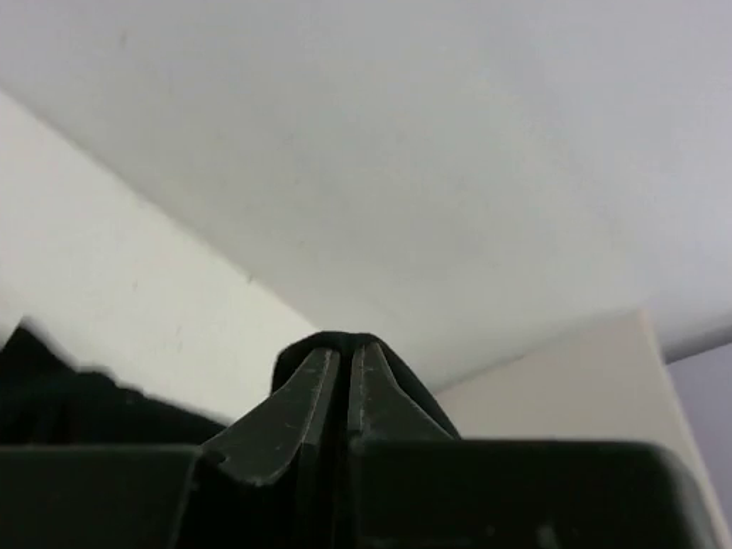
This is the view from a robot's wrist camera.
What's the distance from my viewpoint to the spot at (453, 544), in mm? Answer in a sentence.
The spot at (453, 544) lies at roughly 30 mm from the camera.

how far is it the spot at (657, 200) to the spot at (498, 397)
Use mm. Answer in a sentence.
In the real scene, the spot at (657, 200) and the spot at (498, 397) are separated by 502 mm, point to point.

How much distance separates the camera from the spot at (498, 397), in mm? Answer in a sentence.
Seen from the camera, the spot at (498, 397) lies at a depth of 1147 mm.

Estimate the distance from the camera to the spot at (94, 156). Use mm. Answer in a sentence.
Judging by eye, the spot at (94, 156) is 819 mm from the camera.

Could you check if the spot at (329, 12) is closer to the camera than 1400 mm? Reply YES or NO.
YES.

The spot at (657, 200) is how far from the camera, in mm? Answer in a sentence.
The spot at (657, 200) appears at a camera distance of 865 mm.

How distant is the spot at (687, 56) from the spot at (329, 12), in mm? Answer in a sentence.
The spot at (687, 56) lies at a distance from the spot at (329, 12) of about 453 mm.

what depth is the spot at (464, 142) at
Use mm. Answer in a sentence.
In this image, the depth of the spot at (464, 142) is roughly 798 mm.

